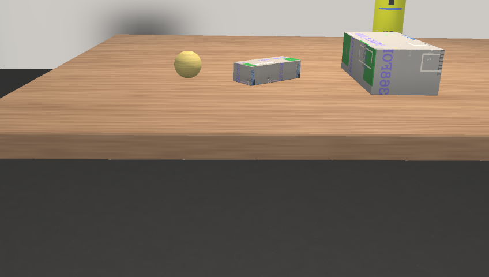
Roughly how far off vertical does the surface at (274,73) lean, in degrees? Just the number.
0

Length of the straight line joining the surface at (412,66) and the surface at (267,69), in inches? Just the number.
8.1

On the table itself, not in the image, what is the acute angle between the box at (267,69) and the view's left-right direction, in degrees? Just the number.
38

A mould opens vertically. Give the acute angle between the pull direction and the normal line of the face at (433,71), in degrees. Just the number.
90

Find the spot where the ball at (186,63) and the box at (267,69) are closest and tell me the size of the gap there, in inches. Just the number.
2.1

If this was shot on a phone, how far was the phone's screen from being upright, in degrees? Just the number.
19

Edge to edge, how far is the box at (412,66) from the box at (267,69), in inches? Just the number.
3.4

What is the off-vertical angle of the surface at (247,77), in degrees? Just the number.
0

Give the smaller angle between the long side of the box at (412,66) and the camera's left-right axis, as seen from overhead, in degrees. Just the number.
89

